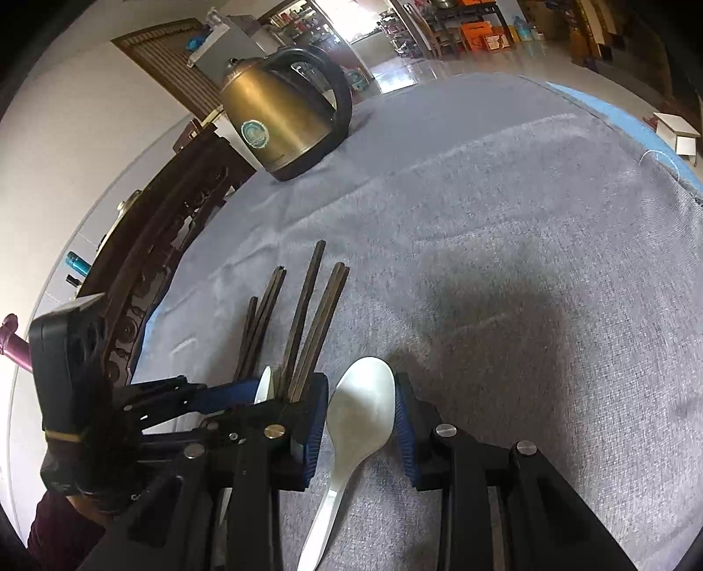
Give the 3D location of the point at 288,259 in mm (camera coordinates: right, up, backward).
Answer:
(-68, 49, -260)

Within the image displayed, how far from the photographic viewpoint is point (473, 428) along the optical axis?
109mm

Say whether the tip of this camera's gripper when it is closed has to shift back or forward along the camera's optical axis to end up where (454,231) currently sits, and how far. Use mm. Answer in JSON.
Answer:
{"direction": "forward", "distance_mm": 39}

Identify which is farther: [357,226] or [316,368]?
[357,226]

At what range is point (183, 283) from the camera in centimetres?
44.4

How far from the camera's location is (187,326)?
33.6 centimetres

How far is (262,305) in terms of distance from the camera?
0.770ft

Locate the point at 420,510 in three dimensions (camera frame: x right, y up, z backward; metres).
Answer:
(0.031, -0.096, -0.101)

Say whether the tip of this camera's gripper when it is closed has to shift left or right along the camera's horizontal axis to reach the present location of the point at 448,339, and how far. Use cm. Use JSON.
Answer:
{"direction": "right", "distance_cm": 4.8}

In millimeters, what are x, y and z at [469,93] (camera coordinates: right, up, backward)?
(156, 299, -258)

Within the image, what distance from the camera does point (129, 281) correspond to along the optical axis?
44.0 cm

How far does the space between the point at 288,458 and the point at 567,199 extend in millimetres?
208

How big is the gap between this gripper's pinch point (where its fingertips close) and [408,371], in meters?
0.030

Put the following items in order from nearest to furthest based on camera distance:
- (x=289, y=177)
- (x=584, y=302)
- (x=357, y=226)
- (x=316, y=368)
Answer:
(x=584, y=302), (x=316, y=368), (x=357, y=226), (x=289, y=177)

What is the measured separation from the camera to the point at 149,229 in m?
0.493

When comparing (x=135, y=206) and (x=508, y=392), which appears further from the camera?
(x=135, y=206)

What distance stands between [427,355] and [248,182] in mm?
576

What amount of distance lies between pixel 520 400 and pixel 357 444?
0.260 ft

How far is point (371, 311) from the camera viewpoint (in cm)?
17.4

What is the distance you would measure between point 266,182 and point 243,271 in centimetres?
23.8

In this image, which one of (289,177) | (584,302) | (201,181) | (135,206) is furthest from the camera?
(201,181)

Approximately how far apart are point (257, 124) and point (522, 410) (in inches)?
16.99

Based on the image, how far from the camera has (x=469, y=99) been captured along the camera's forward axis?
24.8cm

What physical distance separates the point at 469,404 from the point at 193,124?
1.523m

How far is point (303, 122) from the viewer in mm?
313

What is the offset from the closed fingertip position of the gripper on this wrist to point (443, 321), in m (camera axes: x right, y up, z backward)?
(0.047, 0.030, -0.015)
